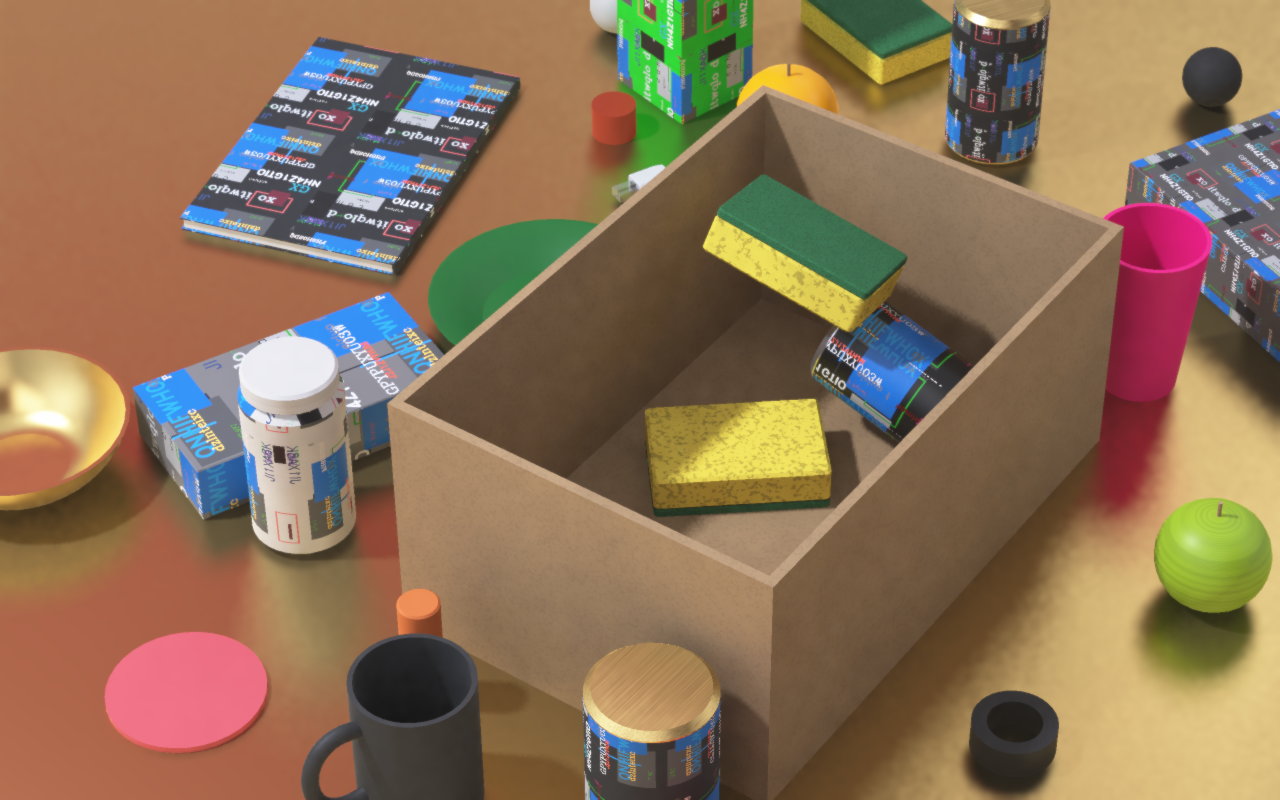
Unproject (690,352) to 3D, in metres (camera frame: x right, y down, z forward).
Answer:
(0.033, -0.031, 2.059)

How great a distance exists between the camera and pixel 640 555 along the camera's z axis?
1.718 metres

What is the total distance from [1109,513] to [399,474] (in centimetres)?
45.3

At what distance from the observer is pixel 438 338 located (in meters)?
2.092

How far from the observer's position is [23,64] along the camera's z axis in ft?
7.671

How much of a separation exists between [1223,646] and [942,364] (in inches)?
9.52

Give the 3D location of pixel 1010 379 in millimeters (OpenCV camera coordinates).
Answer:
(215, -12, 1838)

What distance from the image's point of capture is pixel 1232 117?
2275 millimetres

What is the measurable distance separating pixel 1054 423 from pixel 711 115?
0.462 metres

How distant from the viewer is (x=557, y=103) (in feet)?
7.529

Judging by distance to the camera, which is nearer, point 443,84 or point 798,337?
point 798,337

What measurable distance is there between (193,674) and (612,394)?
0.325 m

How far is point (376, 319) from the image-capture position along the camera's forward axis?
6.703 ft

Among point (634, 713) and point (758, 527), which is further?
point (758, 527)

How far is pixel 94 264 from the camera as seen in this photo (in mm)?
2155

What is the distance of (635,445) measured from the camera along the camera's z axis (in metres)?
2.004

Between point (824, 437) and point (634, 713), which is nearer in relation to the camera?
point (634, 713)
